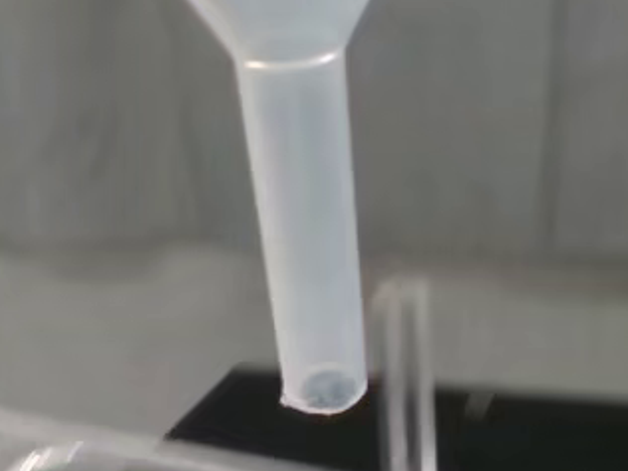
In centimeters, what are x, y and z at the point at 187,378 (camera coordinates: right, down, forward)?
(-13.8, 15.8, 136.0)

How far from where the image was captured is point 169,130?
3.960ft

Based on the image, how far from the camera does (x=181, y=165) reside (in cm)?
121.9

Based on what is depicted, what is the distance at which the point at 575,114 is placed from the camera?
1071 mm

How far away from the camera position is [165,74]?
118.5 cm

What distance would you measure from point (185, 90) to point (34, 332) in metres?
0.379

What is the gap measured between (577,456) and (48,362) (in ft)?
2.370

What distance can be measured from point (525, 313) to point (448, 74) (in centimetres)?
27.0

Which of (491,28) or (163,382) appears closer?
(491,28)

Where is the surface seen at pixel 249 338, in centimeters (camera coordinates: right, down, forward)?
(-6.9, 11.1, 131.3)

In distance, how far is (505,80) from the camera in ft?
3.539

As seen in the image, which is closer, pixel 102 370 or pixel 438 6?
pixel 438 6

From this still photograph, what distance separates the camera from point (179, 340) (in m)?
1.346

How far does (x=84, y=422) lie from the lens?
1.428 meters

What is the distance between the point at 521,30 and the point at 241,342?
47.6 cm

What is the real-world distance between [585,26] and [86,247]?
0.598m

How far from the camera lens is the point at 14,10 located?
1192 mm

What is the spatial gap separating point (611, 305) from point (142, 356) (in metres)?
0.522

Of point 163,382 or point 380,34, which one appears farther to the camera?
point 163,382

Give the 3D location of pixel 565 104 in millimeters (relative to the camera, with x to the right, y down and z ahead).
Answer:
(224, -117, 1069)

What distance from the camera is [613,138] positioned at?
1073mm
